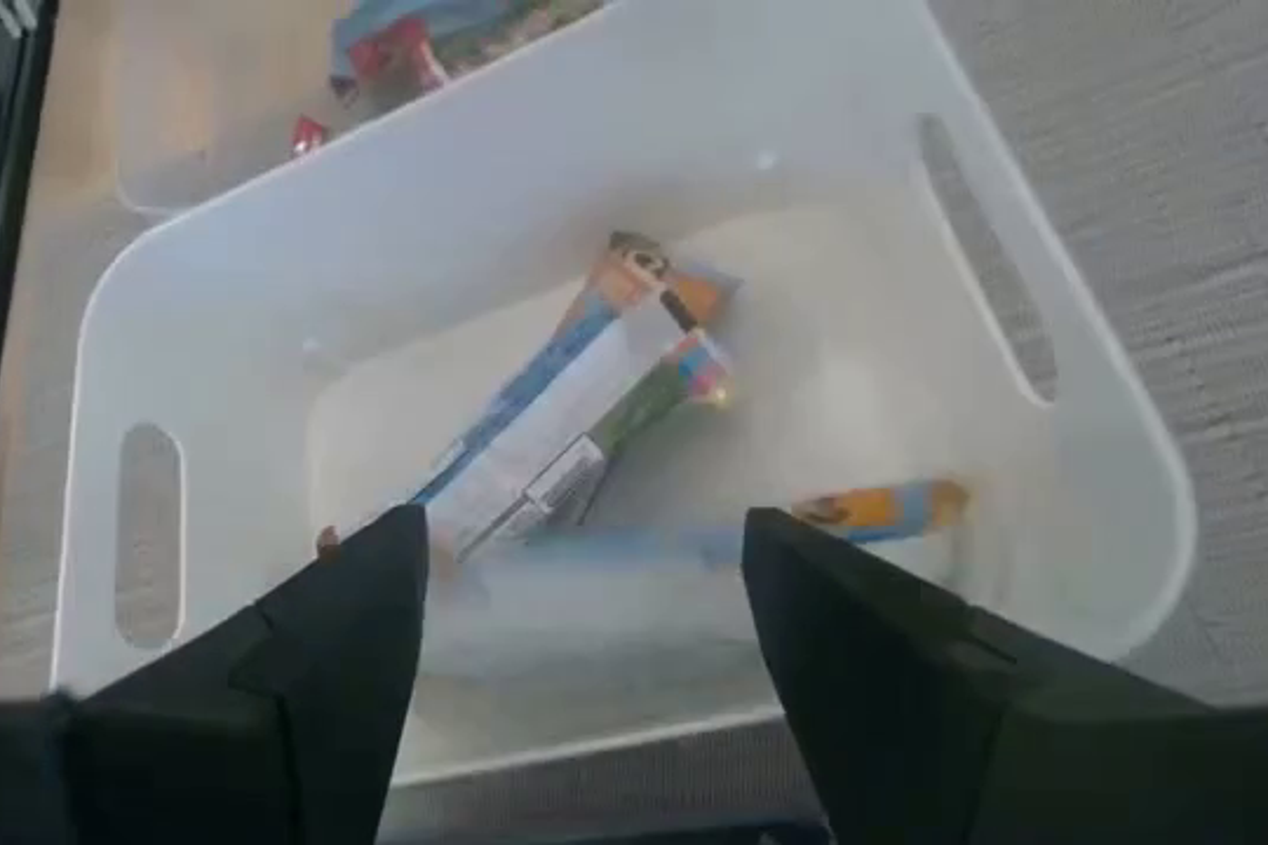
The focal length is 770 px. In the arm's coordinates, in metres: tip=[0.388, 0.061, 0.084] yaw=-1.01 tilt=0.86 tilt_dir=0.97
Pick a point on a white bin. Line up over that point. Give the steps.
White bin: pixel (226, 261)
Spot straight below the gripper: (719, 633)
Gap right in the picture ≈ -0.111 m
Gap up in the picture ≈ 0.097 m
Picture right, in the arm's axes = (cos(yaw), sin(yaw)) = (cos(-1.01), sin(-1.01)) = (0.532, -0.847)
Picture up, in the arm's axes = (-sin(yaw), cos(yaw)) = (0.847, 0.532)
Move = gap right × picture right + gap up × picture up = -0.111 × (0.532, -0.847) + 0.097 × (0.847, 0.532) = (0.023, 0.146) m
Target = tip + move = (0.388, 0.061) + (0.023, 0.146) = (0.411, 0.207) m
Length of the move = √(0.023² + 0.146²) = 0.148 m
Lined up to begin with (within 0.02 m)? 0.148 ≥ 0.02, so no
